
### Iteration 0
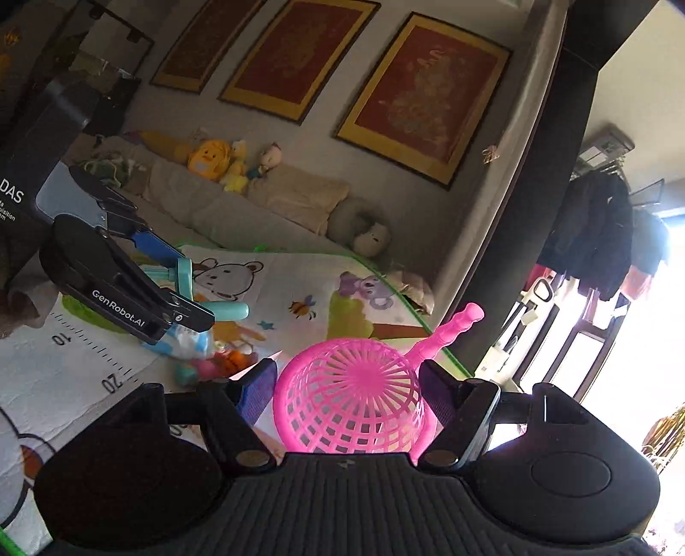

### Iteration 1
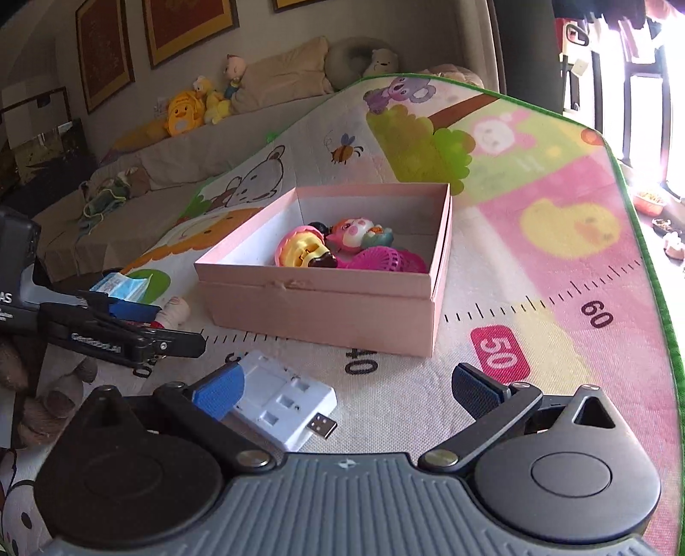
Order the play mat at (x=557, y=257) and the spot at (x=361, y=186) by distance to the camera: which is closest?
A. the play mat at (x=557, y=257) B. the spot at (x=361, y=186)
A
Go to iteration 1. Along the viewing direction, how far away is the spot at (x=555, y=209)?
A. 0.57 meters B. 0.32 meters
B
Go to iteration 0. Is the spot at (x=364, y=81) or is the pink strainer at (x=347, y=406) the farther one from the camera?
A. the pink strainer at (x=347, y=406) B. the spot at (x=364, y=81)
B
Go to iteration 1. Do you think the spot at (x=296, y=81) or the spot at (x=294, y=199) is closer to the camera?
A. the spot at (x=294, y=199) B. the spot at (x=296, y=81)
A
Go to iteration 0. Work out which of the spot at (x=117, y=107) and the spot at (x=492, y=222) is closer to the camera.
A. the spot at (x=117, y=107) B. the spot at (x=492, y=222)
B
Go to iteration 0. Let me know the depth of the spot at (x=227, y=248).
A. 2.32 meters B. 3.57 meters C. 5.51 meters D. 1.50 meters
D
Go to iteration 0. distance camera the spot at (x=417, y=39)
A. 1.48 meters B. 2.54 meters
A
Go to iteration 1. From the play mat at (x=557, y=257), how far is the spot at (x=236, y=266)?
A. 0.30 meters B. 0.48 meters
A
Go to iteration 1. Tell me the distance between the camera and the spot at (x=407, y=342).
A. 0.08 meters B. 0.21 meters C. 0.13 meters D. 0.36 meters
B
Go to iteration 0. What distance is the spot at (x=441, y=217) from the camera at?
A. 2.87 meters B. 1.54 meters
B
